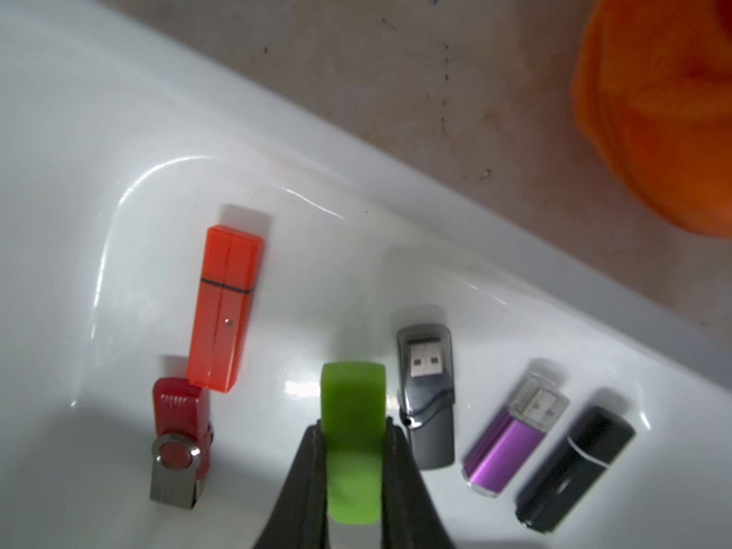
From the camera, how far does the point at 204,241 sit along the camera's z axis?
0.105 m

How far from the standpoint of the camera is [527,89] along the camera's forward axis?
0.101 meters

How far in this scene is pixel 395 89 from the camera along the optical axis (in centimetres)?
9.8

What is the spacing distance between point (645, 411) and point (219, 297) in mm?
174

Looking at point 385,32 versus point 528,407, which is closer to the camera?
point 385,32

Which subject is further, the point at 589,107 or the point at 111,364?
the point at 111,364

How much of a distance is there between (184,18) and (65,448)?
6.08 inches

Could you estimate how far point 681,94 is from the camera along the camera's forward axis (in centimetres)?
6.6

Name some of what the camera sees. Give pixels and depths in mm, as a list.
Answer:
- grey drive (427, 400): 118 mm
- black drive (575, 460): 131 mm
- green drive (352, 395): 82 mm
- purple drive (512, 441): 127 mm
- swivel drive (178, 436): 113 mm
- orange drive (224, 308): 102 mm

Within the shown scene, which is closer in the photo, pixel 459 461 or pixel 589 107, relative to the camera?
pixel 589 107

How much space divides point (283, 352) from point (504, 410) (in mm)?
92

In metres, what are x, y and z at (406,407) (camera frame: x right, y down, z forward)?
(0.015, 0.046, 0.117)

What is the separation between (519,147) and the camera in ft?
0.345

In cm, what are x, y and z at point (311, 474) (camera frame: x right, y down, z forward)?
(-1.3, 4.4, 7.2)

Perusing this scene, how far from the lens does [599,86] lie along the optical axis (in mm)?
78

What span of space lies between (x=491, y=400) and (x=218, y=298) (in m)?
0.112

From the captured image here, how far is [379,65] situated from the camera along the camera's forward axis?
0.096 meters

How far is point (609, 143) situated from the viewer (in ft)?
0.272
